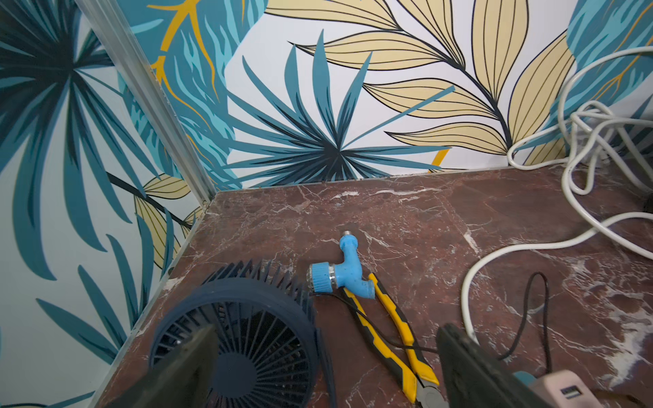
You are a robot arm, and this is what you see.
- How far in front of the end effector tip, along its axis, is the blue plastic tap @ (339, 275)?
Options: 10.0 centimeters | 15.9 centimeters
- 15.9 centimeters
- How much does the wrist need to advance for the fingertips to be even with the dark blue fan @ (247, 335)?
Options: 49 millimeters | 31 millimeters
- 49 millimeters
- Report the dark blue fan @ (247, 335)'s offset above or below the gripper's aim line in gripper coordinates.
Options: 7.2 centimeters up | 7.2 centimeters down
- 7.2 centimeters down
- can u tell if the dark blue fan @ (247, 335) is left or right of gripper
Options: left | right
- left
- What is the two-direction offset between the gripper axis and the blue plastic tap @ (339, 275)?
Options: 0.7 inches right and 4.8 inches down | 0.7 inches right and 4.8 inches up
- 0.7 inches right and 4.8 inches down
